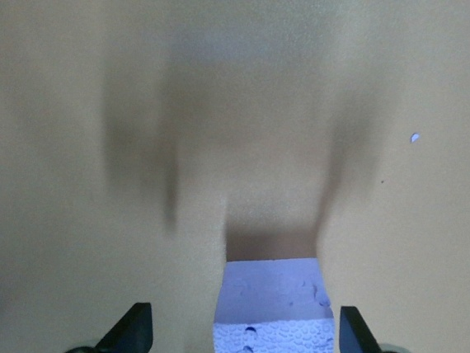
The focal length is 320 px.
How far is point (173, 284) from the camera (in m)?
0.209
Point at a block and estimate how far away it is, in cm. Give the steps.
Location: (274, 329)
Edges: (213, 327), (334, 327)
Size in pixels = 334 - 213 = 121 px
True size ≈ 5.5 cm
Distance = focal length * true size / size in pixels = 320 * 5.5 / 121 = 14.5 cm
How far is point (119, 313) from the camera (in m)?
0.216
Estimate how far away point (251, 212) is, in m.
0.194
